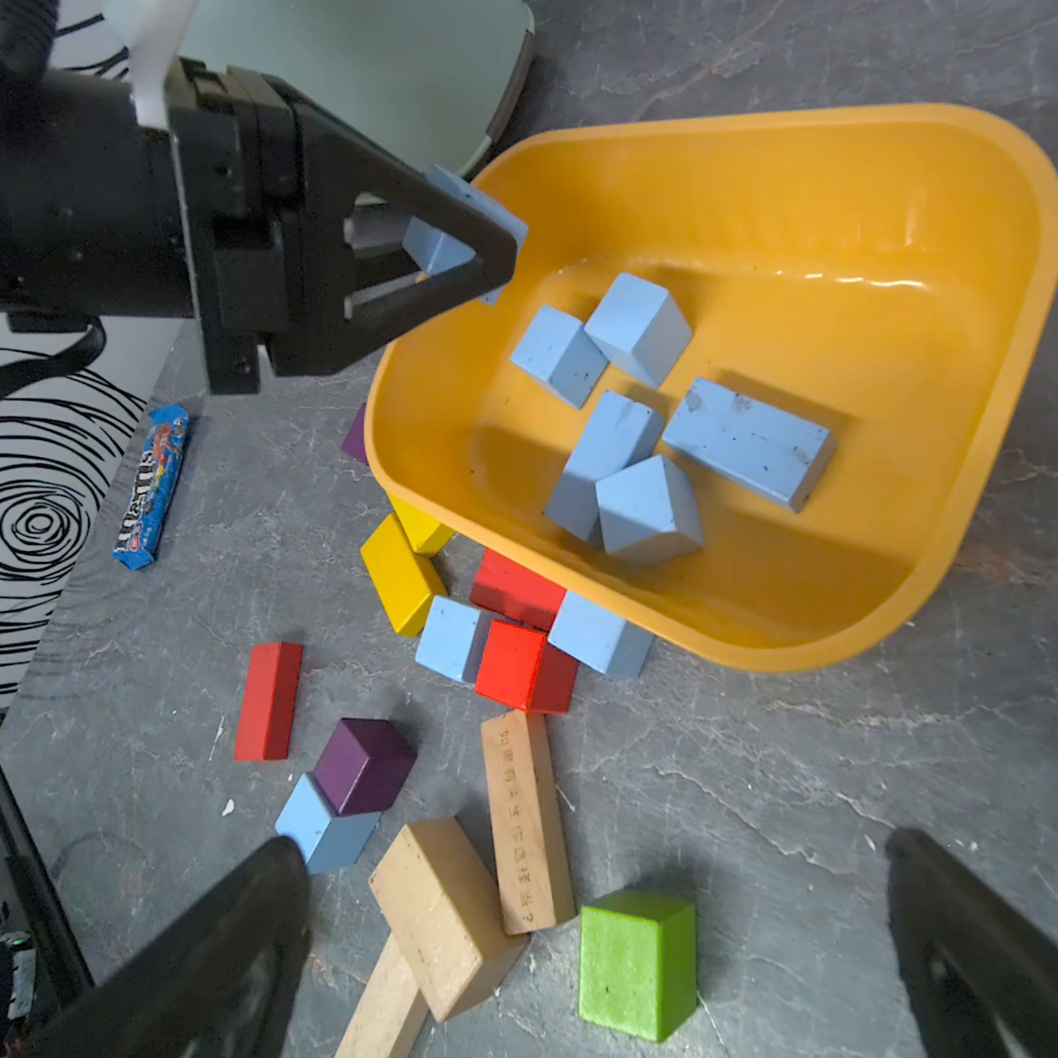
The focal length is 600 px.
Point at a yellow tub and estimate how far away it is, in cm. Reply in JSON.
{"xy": [1044, 267], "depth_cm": 14.7}
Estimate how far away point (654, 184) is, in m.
0.252
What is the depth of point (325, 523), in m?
0.380
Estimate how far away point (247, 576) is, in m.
0.408
